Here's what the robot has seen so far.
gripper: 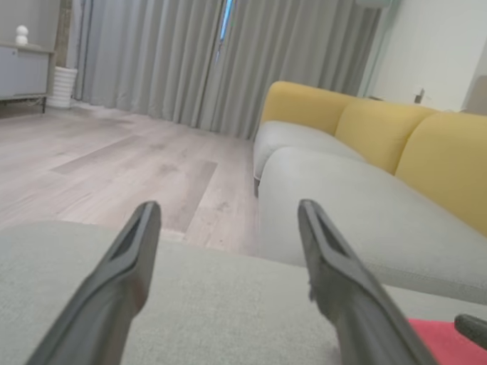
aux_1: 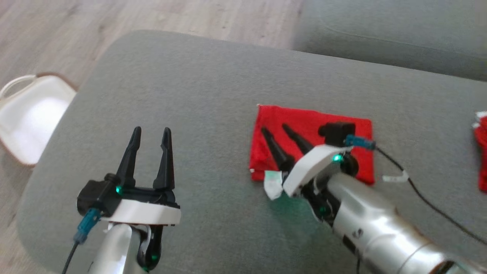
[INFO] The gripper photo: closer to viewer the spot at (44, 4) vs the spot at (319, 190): The spot at (319, 190).
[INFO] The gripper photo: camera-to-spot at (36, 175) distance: 149.4 cm.
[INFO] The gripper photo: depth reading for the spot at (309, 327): 33.8 cm.
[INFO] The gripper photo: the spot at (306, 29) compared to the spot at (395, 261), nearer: The spot at (395, 261).
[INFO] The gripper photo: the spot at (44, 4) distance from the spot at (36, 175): 219.2 cm.
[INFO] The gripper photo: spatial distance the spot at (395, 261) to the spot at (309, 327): 38.4 cm.
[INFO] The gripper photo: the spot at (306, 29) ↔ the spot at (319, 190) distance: 302.4 cm.
